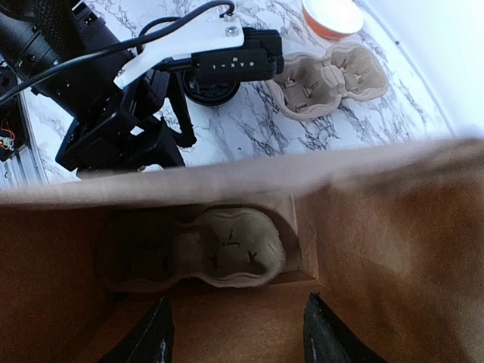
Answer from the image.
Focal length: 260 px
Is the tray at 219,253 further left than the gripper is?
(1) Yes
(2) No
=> 1
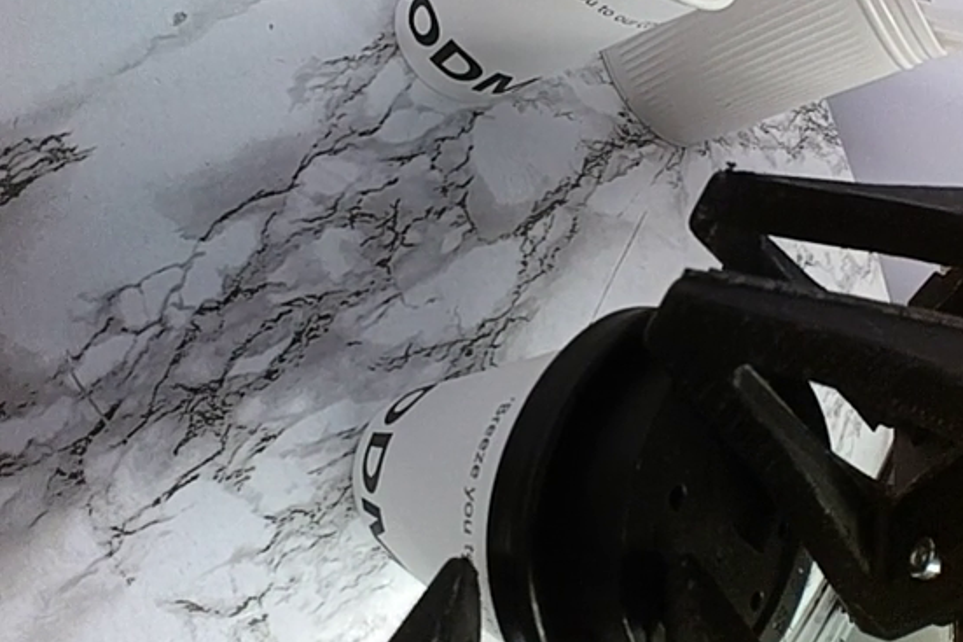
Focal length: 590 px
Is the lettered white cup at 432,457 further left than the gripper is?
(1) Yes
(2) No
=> 1
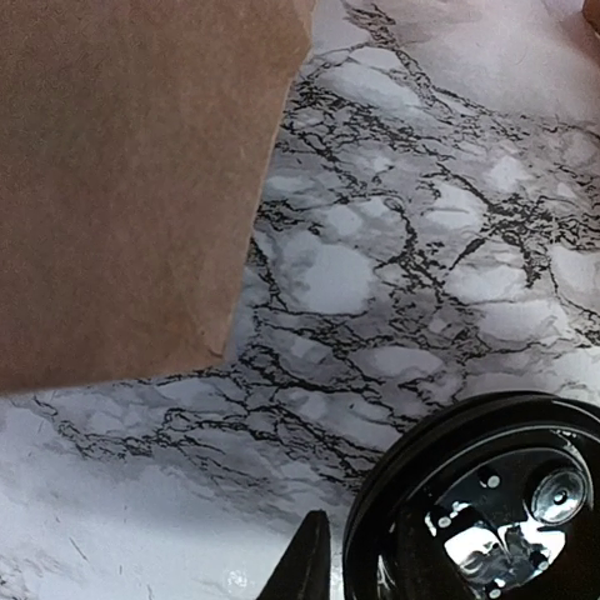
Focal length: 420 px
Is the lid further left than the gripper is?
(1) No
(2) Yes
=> 1
